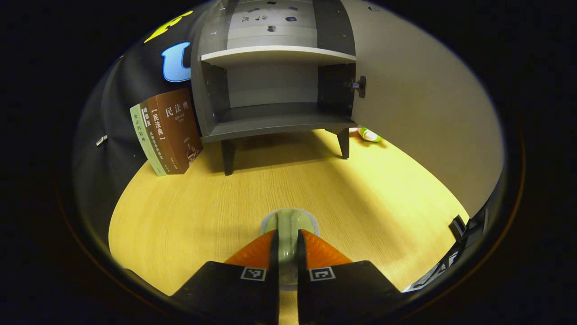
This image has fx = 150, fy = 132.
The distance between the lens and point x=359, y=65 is 22.2cm.
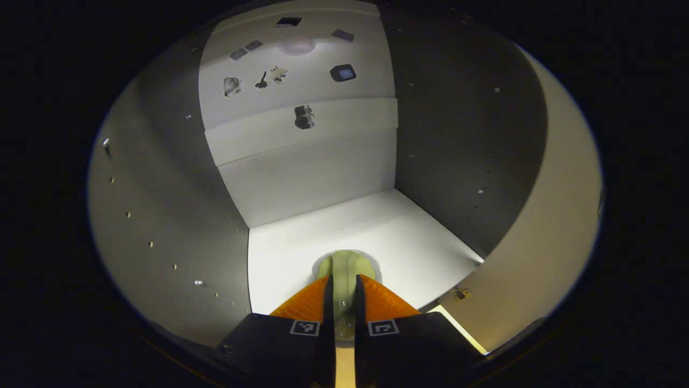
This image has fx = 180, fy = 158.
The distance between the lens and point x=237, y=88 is 19.3cm.
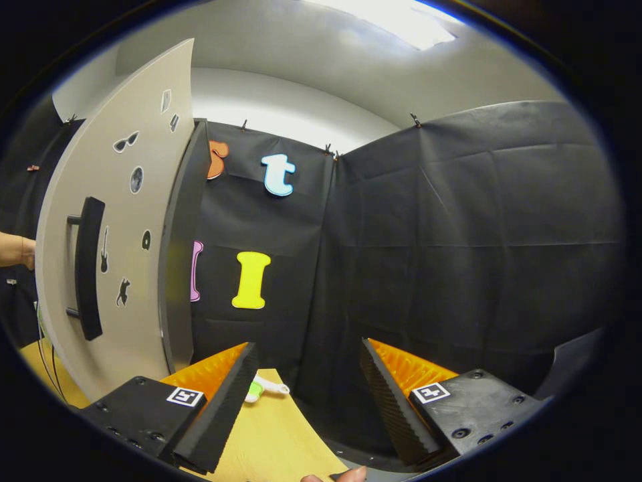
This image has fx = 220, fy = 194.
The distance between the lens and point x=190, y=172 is 47.4cm.
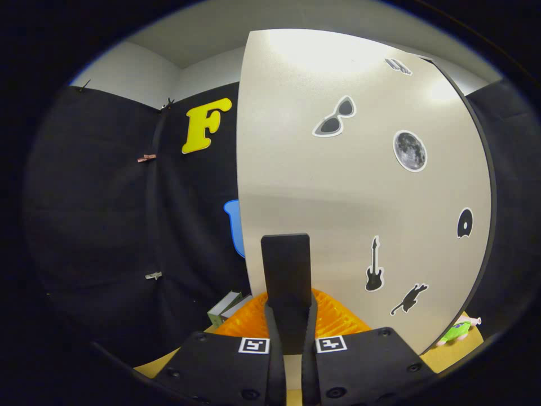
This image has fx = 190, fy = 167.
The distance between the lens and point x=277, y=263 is 13.6cm.
